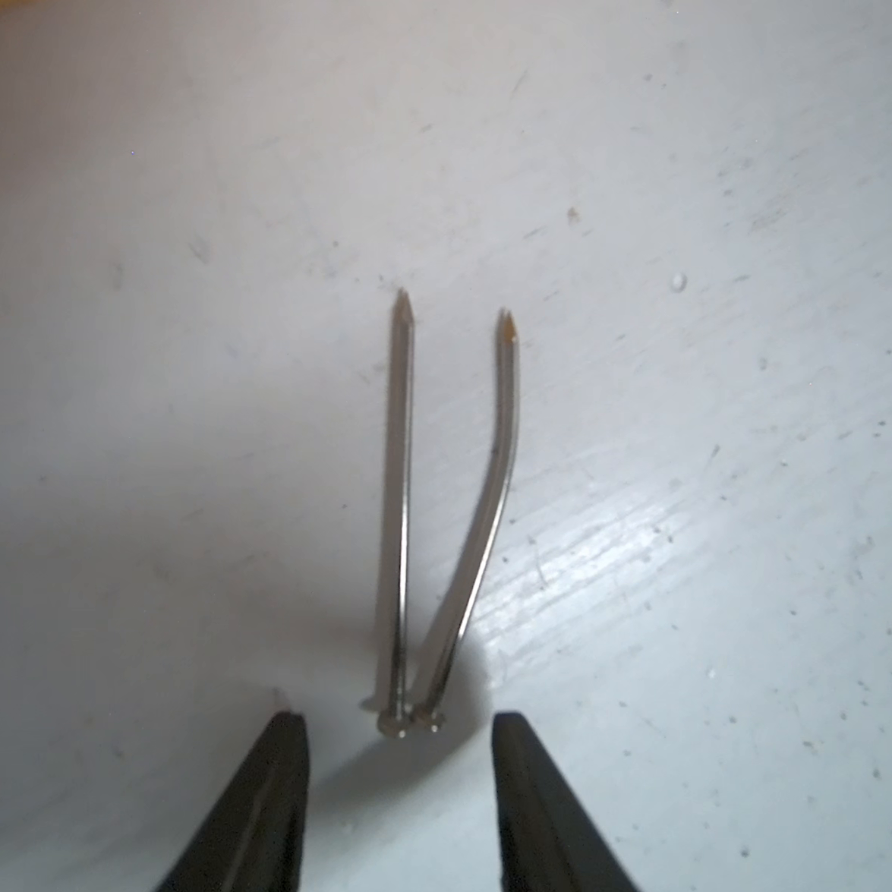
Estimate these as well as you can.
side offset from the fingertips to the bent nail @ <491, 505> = 0.017 m to the right
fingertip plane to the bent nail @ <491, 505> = 0.021 m
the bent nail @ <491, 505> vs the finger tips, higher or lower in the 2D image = higher
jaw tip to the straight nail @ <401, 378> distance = 0.062 m
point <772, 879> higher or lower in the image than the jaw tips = lower
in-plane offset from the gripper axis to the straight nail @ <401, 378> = 0.001 m to the left / 0.056 m up
